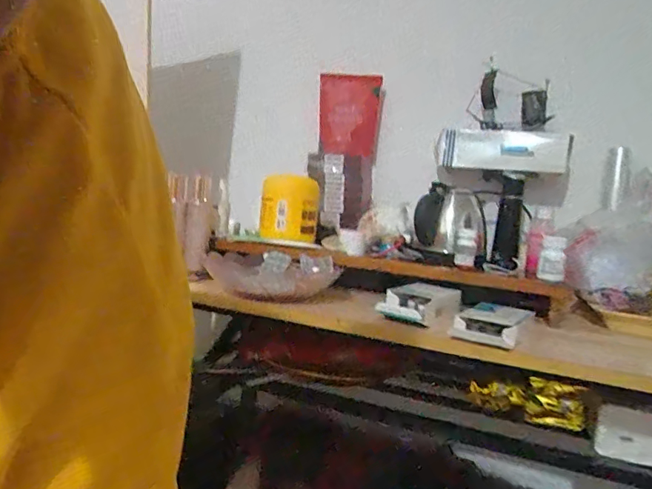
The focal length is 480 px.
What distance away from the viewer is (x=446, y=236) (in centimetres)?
90.4

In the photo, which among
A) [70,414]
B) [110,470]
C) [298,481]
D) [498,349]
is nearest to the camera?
[70,414]

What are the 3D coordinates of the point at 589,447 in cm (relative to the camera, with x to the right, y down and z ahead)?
(38.5, 29.6, 70.1)

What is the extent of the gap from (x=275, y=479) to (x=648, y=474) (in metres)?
0.62

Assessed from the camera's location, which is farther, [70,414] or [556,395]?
[556,395]

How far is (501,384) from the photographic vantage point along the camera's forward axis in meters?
0.78

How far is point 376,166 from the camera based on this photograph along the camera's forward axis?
3.692 ft

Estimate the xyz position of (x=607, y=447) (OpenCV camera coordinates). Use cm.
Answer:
(40.0, 28.7, 68.0)

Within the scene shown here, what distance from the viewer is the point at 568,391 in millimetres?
706

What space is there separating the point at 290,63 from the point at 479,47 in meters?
0.43

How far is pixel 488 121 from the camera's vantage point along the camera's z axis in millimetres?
1000

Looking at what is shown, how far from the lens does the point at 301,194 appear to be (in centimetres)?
90.1

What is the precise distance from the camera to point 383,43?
3.637 feet

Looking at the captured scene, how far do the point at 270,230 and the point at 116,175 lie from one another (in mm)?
683

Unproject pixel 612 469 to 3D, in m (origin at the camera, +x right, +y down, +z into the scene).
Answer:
(0.404, 0.317, 0.677)

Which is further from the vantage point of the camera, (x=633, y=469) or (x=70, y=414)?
(x=633, y=469)

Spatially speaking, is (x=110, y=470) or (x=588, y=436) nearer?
(x=110, y=470)

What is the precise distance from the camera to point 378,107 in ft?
3.66

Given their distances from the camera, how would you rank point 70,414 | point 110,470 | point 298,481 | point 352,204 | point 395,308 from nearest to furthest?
point 70,414, point 110,470, point 395,308, point 298,481, point 352,204

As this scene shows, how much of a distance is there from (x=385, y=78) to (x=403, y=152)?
18.4 centimetres

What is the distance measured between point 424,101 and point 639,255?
53.9cm

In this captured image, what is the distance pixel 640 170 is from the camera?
0.86 m

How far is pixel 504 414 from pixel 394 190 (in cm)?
51.2
